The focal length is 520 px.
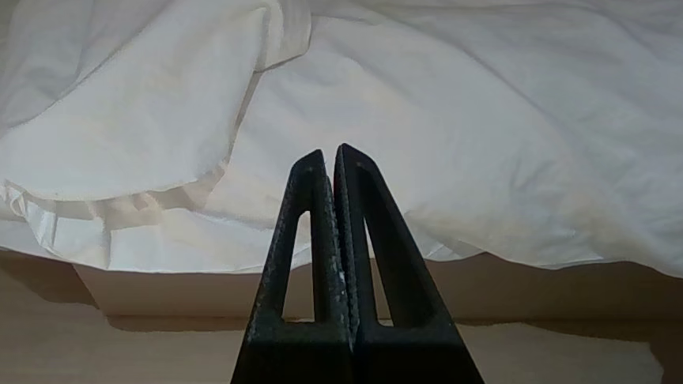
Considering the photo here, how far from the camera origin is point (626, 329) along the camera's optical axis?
988 millimetres

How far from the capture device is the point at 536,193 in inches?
22.78

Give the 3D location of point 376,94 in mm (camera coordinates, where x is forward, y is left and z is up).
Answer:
(569, -37, 107)

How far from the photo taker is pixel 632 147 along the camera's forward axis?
56.2 centimetres

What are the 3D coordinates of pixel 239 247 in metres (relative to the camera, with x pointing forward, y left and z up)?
(0.635, 0.128, -0.070)

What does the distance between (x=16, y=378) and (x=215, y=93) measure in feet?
2.618

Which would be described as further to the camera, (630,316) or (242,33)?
(630,316)

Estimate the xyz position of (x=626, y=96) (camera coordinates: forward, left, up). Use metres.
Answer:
(0.559, -0.291, 0.099)

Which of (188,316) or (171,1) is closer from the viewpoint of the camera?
(171,1)

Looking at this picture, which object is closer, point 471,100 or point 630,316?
point 471,100

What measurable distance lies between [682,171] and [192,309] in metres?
0.814

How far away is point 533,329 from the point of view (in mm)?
996

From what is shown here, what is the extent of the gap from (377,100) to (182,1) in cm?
22.8

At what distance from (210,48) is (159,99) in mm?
75

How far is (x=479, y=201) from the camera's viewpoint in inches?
22.79

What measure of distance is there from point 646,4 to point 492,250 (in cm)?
32.6

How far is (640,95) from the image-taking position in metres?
0.559

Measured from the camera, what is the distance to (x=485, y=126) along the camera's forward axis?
0.557 metres

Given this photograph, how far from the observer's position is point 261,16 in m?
0.520

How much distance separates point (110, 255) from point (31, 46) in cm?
26.4

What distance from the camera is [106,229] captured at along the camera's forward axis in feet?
1.947
